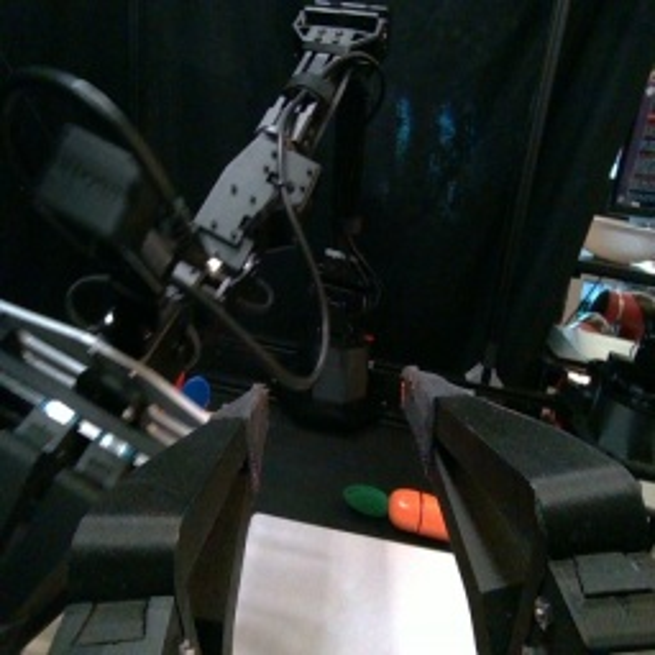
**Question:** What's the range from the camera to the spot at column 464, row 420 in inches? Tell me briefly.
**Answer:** Somewhere near 4.0 inches.

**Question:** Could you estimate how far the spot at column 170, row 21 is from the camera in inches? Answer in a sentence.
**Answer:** The camera is 34.3 inches from the spot at column 170, row 21.

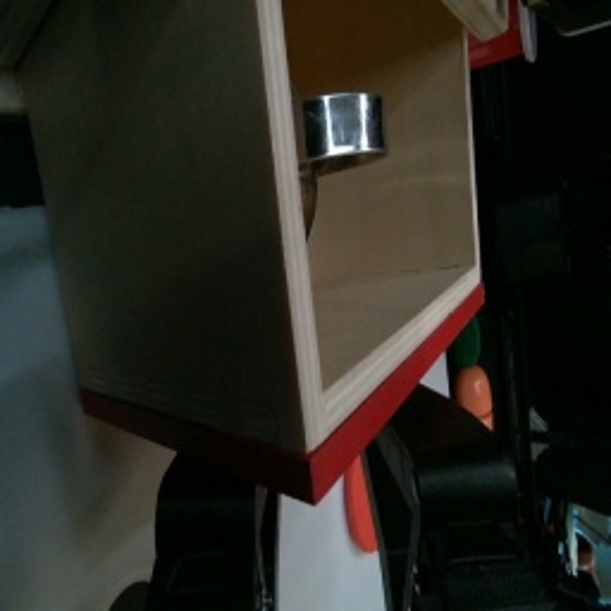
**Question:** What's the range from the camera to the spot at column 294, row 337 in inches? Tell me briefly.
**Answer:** Somewhere near 2.3 inches.

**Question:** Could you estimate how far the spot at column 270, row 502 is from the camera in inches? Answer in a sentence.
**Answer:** The camera is 4.3 inches from the spot at column 270, row 502.

